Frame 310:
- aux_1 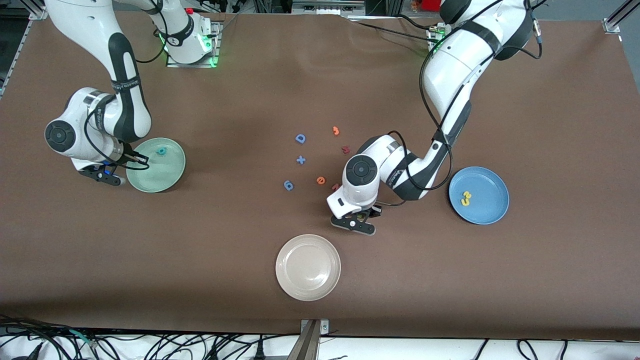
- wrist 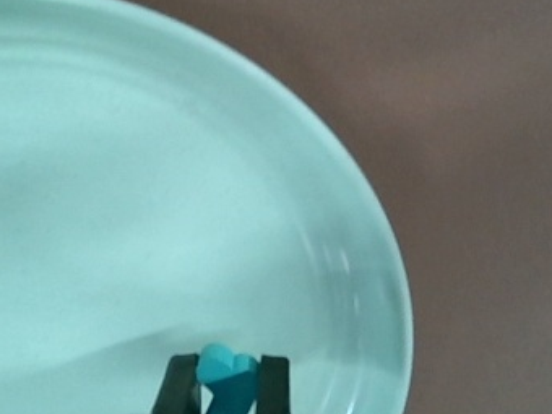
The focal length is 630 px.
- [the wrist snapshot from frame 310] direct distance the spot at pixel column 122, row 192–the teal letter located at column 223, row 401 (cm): 5.9
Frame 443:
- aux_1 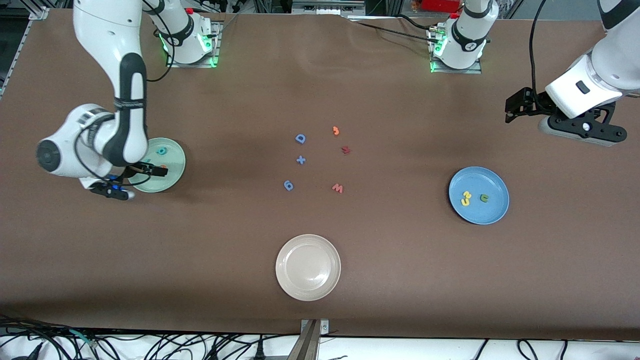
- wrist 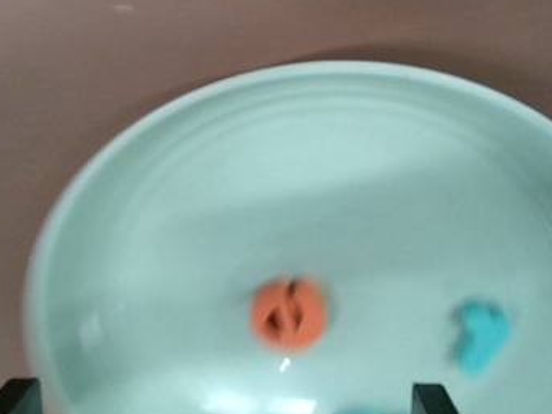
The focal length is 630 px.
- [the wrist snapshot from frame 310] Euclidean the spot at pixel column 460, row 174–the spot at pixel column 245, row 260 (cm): 6.6
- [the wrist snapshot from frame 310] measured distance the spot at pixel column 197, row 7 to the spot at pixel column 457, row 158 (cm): 8.4
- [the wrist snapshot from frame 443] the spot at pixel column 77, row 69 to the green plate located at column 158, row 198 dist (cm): 4.7
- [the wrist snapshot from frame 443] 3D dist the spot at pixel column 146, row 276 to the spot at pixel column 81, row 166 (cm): 4.3
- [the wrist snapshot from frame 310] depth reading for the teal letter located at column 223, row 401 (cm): 15.0
